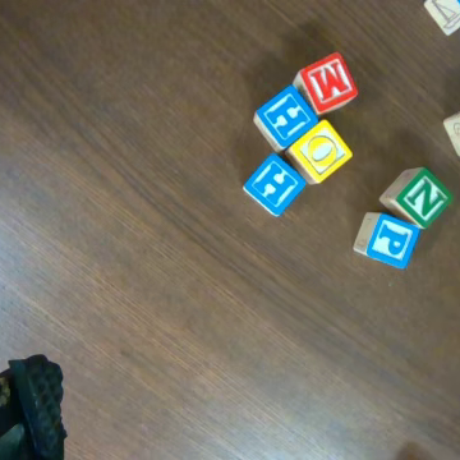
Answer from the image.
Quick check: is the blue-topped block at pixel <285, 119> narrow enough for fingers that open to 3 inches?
Yes

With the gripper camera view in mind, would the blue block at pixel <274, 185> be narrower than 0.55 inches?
No

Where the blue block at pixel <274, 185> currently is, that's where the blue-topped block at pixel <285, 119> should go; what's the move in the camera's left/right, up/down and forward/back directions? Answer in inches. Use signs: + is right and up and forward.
(-0.3, -1.7, 0.1)

